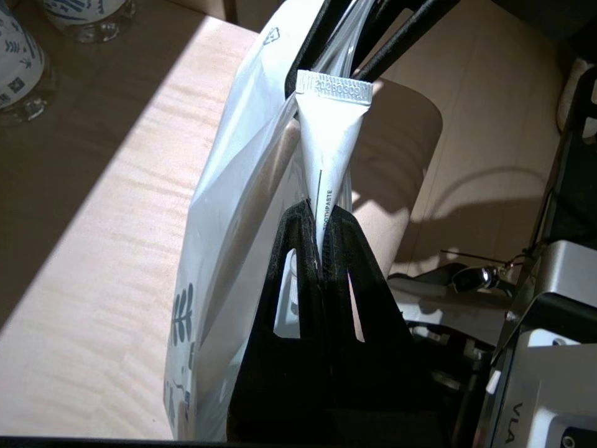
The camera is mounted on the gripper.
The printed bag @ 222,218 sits 14.6 cm from the camera.
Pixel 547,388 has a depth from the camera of 29.3 cm.
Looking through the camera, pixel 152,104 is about 29.7 cm away.
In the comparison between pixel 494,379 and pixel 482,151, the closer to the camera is pixel 494,379.
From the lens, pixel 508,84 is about 122.8 cm away.
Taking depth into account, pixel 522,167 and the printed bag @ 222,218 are 119.6 cm apart.
